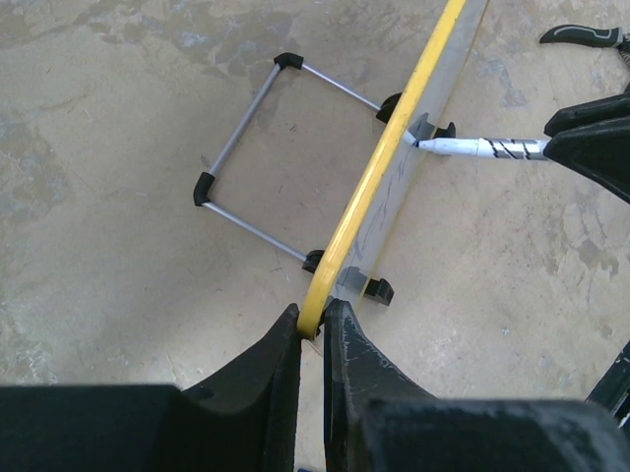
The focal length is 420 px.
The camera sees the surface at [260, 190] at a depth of 34.2 cm.
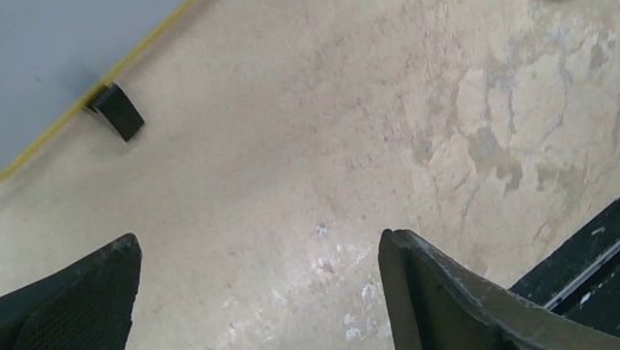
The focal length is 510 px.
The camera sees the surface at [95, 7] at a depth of 19.3 cm.
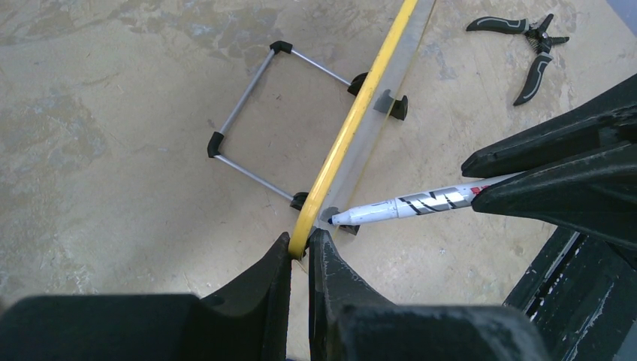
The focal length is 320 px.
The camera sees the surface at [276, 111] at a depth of 34.9 cm.
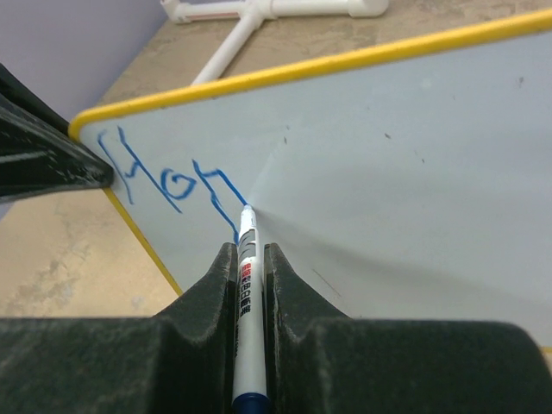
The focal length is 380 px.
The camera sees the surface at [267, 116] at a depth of 16.7 cm.
